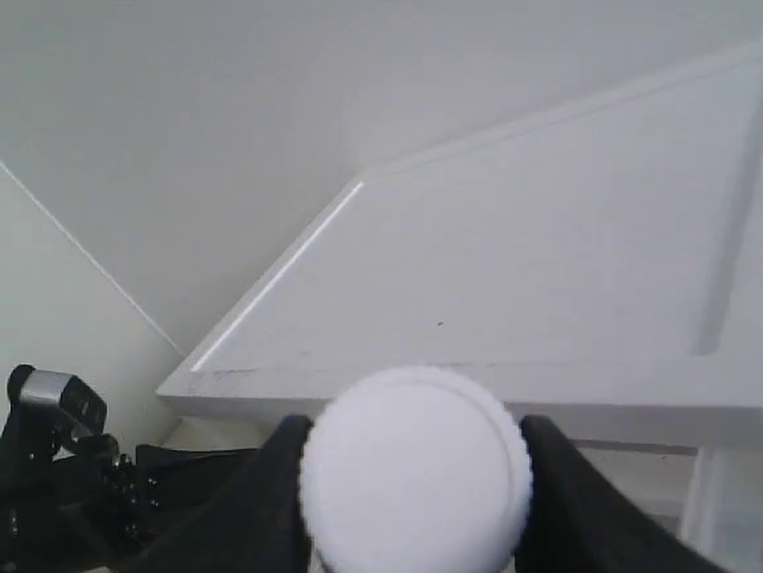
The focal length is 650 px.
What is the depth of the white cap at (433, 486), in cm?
9.4
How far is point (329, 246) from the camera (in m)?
0.460
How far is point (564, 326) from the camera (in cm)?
23.6
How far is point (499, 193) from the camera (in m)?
0.366
